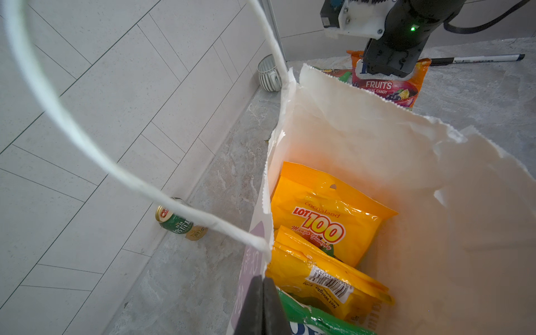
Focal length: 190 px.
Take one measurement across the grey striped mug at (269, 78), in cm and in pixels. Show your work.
Real size ~ 12.2 cm
Edge pixels: (263, 59), (273, 91)
Apparent size = sqrt((273 - 263)**2 + (91 - 59)**2) = 34 px
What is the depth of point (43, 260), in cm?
36.0
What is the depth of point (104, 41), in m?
0.36
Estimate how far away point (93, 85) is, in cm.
36.2
